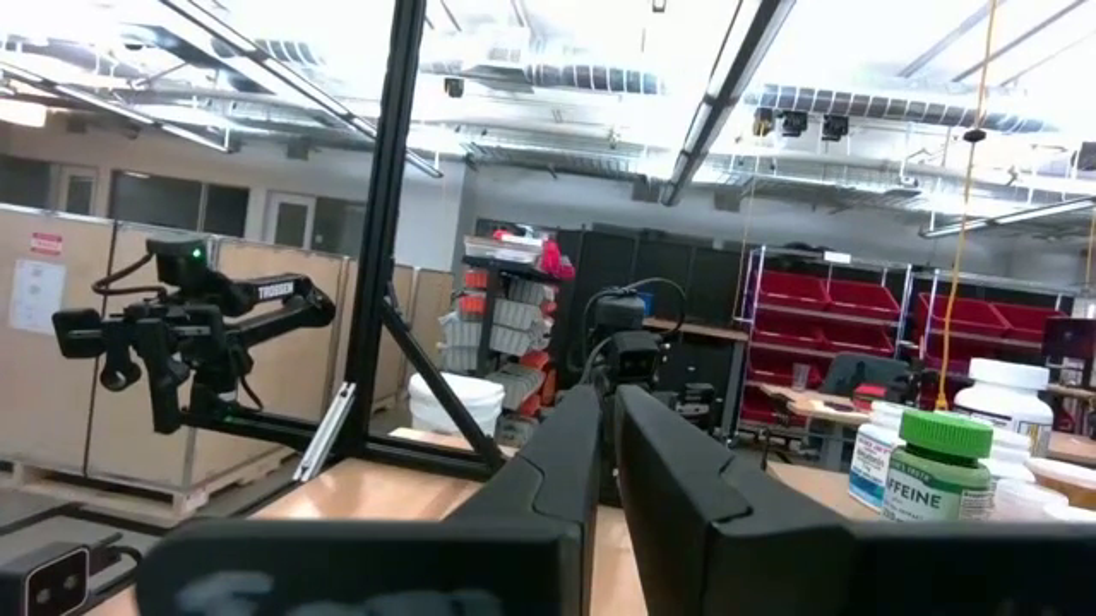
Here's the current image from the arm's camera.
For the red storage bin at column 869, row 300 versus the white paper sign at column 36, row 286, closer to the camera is the white paper sign.
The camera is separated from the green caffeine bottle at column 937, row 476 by 30.4 cm.
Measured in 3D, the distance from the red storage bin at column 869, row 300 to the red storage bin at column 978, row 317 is 76.8 cm.
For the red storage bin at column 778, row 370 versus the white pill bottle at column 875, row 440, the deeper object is the red storage bin.
